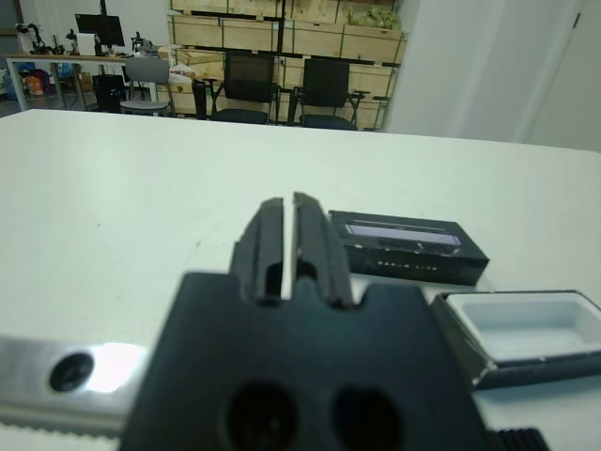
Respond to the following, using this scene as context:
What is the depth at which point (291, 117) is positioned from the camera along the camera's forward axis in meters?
2.51

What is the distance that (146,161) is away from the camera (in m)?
0.38

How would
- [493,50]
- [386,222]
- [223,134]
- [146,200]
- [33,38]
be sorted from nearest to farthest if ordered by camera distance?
[386,222] < [146,200] < [223,134] < [493,50] < [33,38]

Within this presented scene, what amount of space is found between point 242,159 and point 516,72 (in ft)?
10.31

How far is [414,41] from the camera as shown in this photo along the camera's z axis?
238.4 cm

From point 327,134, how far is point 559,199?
39.3cm

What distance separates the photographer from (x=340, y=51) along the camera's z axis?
2537mm

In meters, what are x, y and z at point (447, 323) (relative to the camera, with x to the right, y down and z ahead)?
(0.091, 0.054, 0.155)

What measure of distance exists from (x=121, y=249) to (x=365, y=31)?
9.819ft

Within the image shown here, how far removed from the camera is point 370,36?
8.155ft

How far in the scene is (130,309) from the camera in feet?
0.54

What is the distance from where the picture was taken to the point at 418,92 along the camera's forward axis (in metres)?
2.55

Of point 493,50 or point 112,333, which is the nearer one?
point 112,333

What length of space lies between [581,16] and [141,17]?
429.6 centimetres

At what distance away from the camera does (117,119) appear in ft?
1.89

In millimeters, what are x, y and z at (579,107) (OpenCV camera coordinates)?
(2386, -963, 2136)

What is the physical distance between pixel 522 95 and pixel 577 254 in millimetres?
3133

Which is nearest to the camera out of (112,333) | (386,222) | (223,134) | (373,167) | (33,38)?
(112,333)

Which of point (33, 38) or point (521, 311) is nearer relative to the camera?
point (521, 311)

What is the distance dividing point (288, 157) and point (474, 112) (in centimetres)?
291.7

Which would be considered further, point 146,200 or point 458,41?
point 458,41

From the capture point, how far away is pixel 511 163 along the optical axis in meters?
0.50

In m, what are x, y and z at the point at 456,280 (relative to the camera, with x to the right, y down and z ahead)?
(0.127, 0.040, 0.204)
